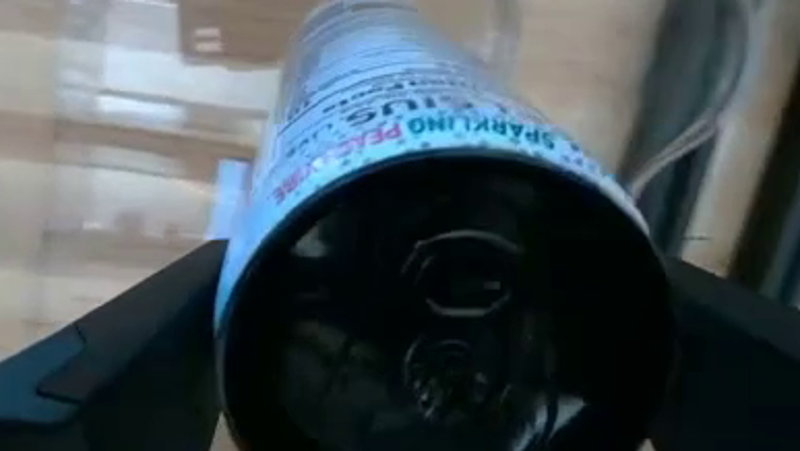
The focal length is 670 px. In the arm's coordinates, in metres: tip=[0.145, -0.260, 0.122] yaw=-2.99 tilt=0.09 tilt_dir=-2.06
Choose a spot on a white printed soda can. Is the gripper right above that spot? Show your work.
White printed soda can: at (445, 274)
Going straight down, the gripper lands at: (427, 262)
Error right in the picture ≈ -0.002 m
Error up in the picture ≈ 0.009 m
Picture right, in the arm's axes = (cos(yaw), sin(yaw)) = (cos(-2.99), sin(-2.99)) = (-0.989, -0.151)
Picture up, in the arm's axes = (-sin(yaw), cos(yaw)) = (0.151, -0.989)
Move = error right · picture right + error up · picture up = -0.002 · (-0.989, -0.151) + 0.009 · (0.151, -0.989) = (0.003, -0.009) m
New position = tip + move = (0.145, -0.260) + (0.003, -0.009) = (0.148, -0.269) m
Distance to move = √(0.003² + (-0.009)²) = 0.009 m
Lined up (within 0.02 m)? 0.009 < 0.02, so yes
